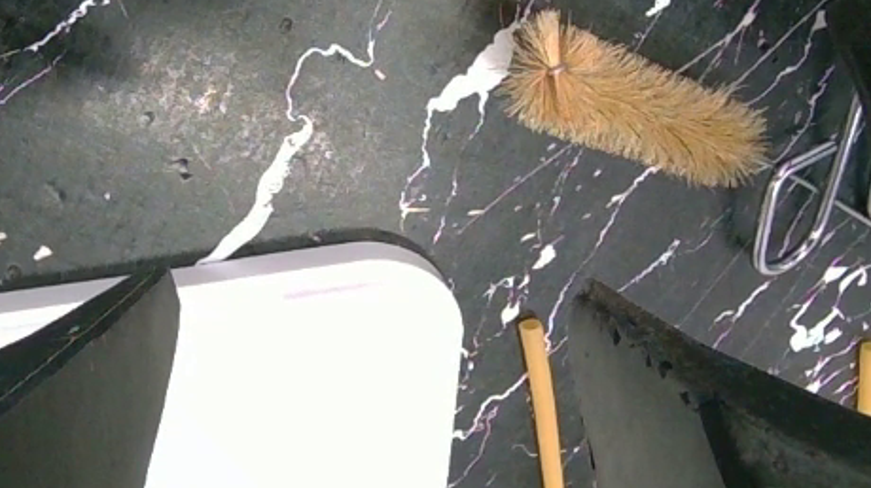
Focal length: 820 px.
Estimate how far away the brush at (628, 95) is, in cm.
21.7
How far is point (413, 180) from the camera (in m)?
0.223
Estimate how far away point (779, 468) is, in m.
0.070
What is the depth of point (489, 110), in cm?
21.9
